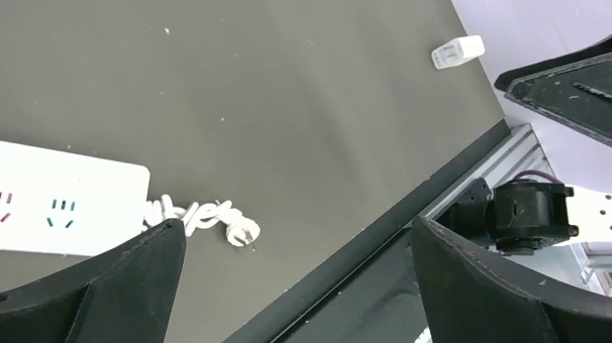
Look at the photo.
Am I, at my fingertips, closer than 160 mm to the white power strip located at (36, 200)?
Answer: no
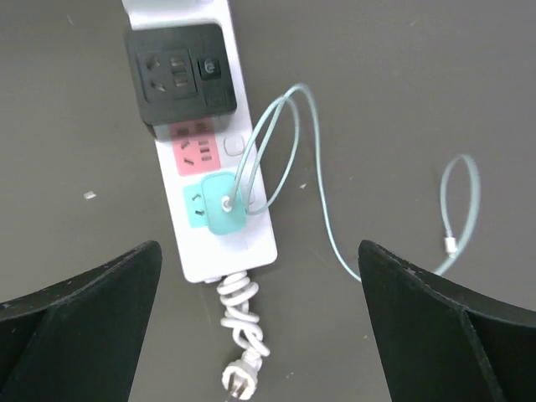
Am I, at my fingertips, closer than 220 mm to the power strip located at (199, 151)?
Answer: yes
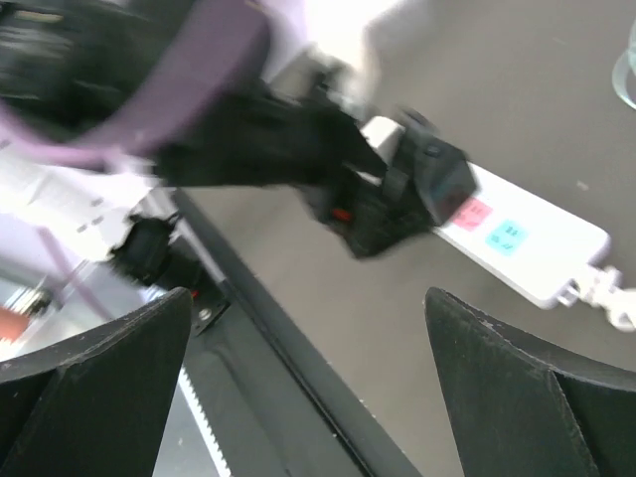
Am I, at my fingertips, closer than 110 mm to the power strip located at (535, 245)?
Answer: no
